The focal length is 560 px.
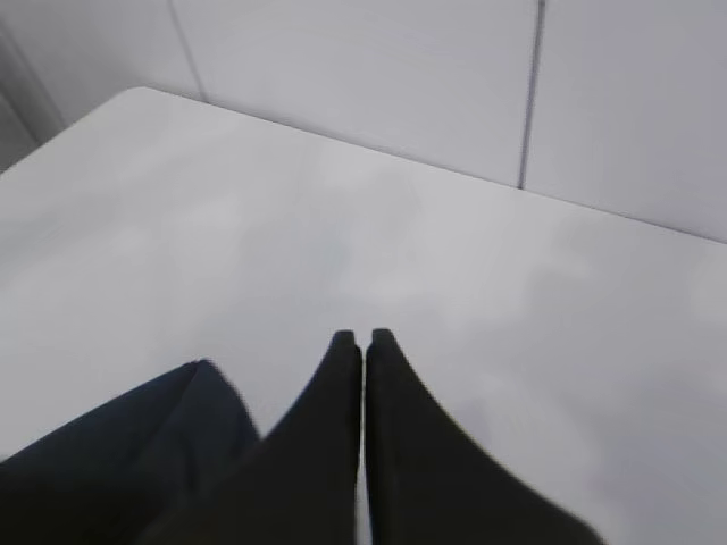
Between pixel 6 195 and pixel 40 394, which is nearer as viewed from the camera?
pixel 40 394

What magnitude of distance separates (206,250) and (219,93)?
0.23 m

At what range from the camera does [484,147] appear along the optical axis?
1.564ft

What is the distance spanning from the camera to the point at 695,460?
0.30 m

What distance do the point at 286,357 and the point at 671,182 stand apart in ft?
0.99

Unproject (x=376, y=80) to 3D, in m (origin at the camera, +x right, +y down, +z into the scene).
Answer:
(0.009, -0.151, 0.491)

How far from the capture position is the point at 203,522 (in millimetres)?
58

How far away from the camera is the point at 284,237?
1.632 ft

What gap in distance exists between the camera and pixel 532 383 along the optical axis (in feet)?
1.17

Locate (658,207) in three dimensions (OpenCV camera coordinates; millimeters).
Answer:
(218, -33, 420)

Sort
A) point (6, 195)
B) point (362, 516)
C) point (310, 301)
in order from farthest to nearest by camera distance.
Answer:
point (6, 195)
point (310, 301)
point (362, 516)

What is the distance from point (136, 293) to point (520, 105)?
1.150ft

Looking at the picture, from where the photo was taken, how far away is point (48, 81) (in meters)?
0.83

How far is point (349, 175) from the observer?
545mm

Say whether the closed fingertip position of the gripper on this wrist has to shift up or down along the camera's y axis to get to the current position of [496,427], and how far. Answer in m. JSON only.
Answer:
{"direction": "down", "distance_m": 0.081}

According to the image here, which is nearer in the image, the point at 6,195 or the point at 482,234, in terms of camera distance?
the point at 482,234

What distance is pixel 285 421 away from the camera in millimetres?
83

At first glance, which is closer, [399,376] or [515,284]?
[399,376]

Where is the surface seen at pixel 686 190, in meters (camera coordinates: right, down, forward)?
(0.227, -0.044, 0.397)

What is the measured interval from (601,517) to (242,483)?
0.29 meters

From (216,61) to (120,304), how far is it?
0.28 metres

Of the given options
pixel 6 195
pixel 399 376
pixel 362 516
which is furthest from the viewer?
pixel 6 195

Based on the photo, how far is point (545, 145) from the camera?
1.442 ft

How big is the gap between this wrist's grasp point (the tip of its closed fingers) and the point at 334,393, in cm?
3.2

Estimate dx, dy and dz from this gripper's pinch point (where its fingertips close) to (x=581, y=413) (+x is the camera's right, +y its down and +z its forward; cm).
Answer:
(13.0, 7.1, 21.4)

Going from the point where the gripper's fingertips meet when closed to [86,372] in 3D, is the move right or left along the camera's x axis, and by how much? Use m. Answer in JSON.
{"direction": "left", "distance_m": 0.210}

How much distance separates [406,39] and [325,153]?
0.17 meters
